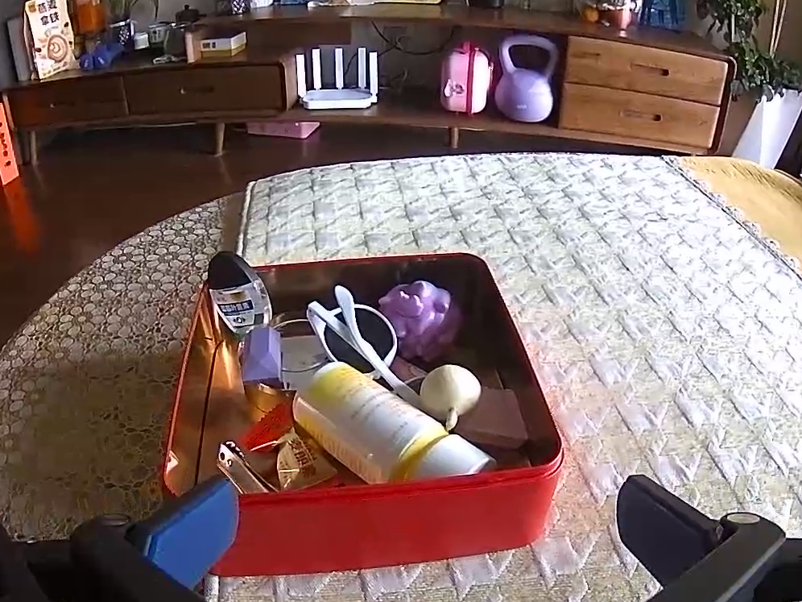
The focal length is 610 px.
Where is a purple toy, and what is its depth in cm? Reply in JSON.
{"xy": [423, 314], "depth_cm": 35.9}
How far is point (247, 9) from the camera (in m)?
1.73
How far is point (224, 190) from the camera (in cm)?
169.3
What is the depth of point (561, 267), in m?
0.50
